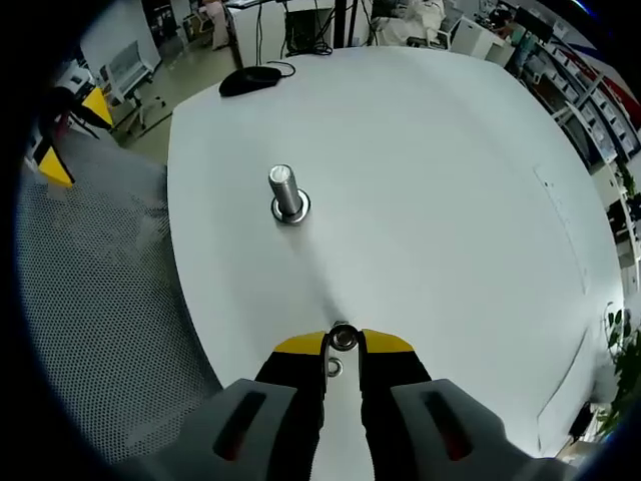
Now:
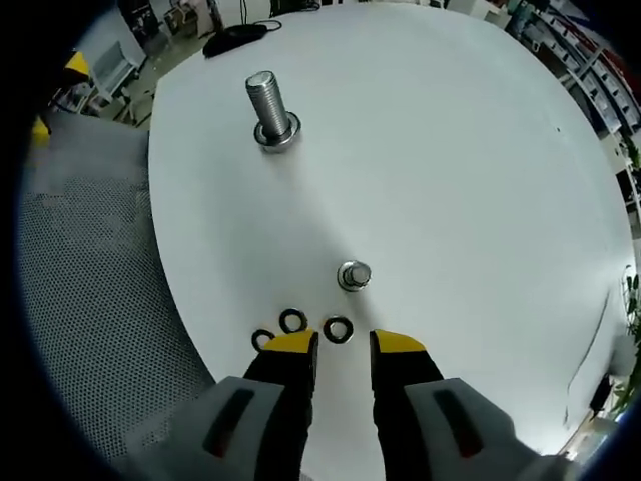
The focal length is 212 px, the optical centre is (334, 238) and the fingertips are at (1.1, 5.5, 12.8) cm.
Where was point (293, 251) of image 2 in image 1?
[301, 308]
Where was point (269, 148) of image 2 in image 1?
[284, 223]
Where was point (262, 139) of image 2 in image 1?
[278, 214]
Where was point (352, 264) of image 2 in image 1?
[344, 324]
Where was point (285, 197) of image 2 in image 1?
[296, 266]
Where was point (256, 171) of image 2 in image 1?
[272, 239]
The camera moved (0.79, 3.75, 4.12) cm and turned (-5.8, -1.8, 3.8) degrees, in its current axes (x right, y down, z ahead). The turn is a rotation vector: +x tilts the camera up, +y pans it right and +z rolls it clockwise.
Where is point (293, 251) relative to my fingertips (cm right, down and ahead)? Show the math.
Match in image 1: (301, 308)
Lens distortion: too large to triangulate
Depth by eye ≈ 14.0 cm
Right of the camera = (x − centre x) × depth / focal length = (293 − 334) × 14.0 / 212 = -2.7 cm
Down from the camera = (y − centre y) × depth / focal length = (251 − 238) × 14.0 / 212 = 0.9 cm
From the fingertips = (right, down, depth) − fingertips = (-2.7, 0.9, 14.0) − (1.1, 5.5, 12.8) = (-3.8, -4.6, 1.2) cm
Would closing now pinch that exact spot? no
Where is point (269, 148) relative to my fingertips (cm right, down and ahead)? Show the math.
Match in image 1: (284, 223)
Lens distortion: too large to triangulate
Depth by eye ≈ 14.5 cm
Right of the camera ≈ -4.9 cm
Down from the camera ≈ -6.8 cm
From the fingertips = (right, down, depth) − fingertips = (-4.9, -6.8, 14.5) − (1.1, 5.5, 12.8) = (-6.0, -12.3, 1.7) cm
Would closing now pinch that exact spot? no
